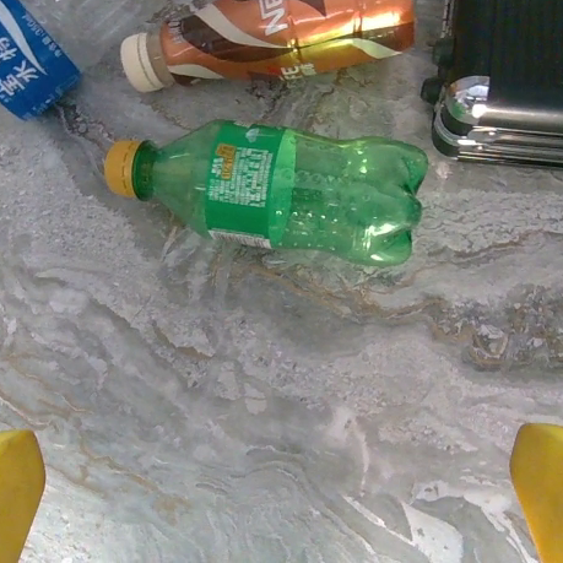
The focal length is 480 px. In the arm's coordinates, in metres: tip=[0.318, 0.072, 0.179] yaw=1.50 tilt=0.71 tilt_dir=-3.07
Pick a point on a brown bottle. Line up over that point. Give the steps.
Brown bottle: at (271, 30)
Where the gripper would land: (316, 415)
Gap right in the image ≈ -0.012 m
Gap up in the image ≈ 0.192 m
Image right, in the arm's axes = (cos(yaw), sin(yaw)) = (cos(1.50), sin(1.50)) = (0.071, 0.997)
Image up, in the arm's axes = (-sin(yaw), cos(yaw)) = (-0.997, 0.071)
Move = gap right × image right + gap up × image up = -0.012 × (0.071, 0.997) + 0.192 × (-0.997, 0.071) = (-0.192, 0.002) m
New position = tip + move = (0.318, 0.072) + (-0.192, 0.002) = (0.126, 0.074) m
Distance to move = √((-0.192)² + 0.002²) = 0.192 m
Lined up already (within 0.02 m)? 0.192 ≥ 0.02, so no
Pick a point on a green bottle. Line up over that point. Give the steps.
Green bottle: at (296, 195)
Where the gripper would land: (316, 415)
Gap right in the image ≈ -0.002 m
Gap up in the image ≈ 0.099 m
Image right, in the arm's axes = (cos(yaw), sin(yaw)) = (cos(1.50), sin(1.50)) = (0.071, 0.997)
Image up, in the arm's axes = (-sin(yaw), cos(yaw)) = (-0.997, 0.071)
Move = gap right × image right + gap up × image up = -0.002 × (0.071, 0.997) + 0.099 × (-0.997, 0.071) = (-0.099, 0.005) m
New position = tip + move = (0.318, 0.072) + (-0.099, 0.005) = (0.219, 0.077) m
Distance to move = √((-0.099)² + 0.005²) = 0.099 m
Lined up already (within 0.02 m)? 0.099 ≥ 0.02, so no
